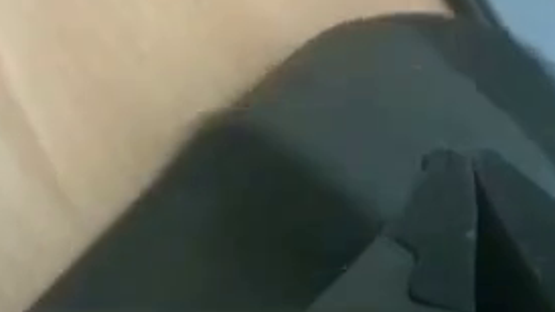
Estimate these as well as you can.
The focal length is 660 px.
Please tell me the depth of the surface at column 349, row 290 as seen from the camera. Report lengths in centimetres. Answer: 6.5 centimetres
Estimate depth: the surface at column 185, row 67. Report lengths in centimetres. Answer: 22.4 centimetres
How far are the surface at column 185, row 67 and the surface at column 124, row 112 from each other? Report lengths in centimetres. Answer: 2.5 centimetres
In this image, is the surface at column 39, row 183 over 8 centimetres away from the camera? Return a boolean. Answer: True
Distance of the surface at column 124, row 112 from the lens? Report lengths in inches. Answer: 8.4 inches
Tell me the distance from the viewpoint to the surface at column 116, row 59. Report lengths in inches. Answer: 8.5 inches
